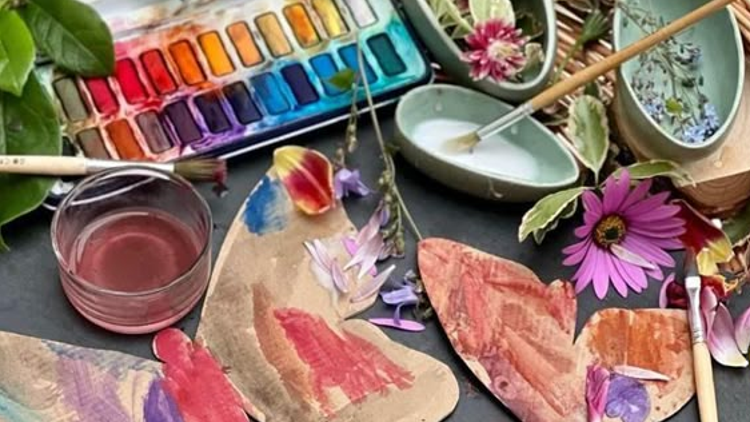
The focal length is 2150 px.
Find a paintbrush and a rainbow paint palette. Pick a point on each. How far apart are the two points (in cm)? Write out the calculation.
Paintbrush: pixel (56, 164), depth ≈ 108.6 cm
Rainbow paint palette: pixel (236, 63), depth ≈ 114.0 cm
Offset in the image plane ≈ 10.7 cm
Depth offset = 114.0 − 108.6 = 5.4 cm
Distance = √(offset in the image plane² + depth offset²) = √(10.7² + 5.4²) = 12.0 cm
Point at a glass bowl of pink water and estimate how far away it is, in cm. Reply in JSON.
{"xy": [132, 249], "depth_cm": 111.0}
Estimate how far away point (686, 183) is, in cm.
108.8
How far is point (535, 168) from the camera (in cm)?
112.3
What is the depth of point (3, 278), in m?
1.095
